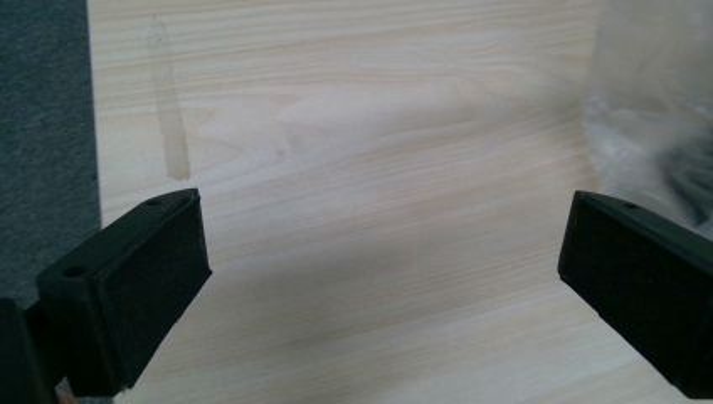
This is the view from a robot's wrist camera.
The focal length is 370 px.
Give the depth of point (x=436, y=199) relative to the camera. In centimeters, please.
16.6 centimeters
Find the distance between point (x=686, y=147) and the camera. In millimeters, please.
191 millimeters
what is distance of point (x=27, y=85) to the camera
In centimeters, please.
71.3 centimeters
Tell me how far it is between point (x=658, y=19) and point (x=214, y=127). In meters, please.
0.264 meters
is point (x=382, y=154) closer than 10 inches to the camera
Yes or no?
Yes
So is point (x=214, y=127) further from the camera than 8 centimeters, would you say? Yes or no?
Yes
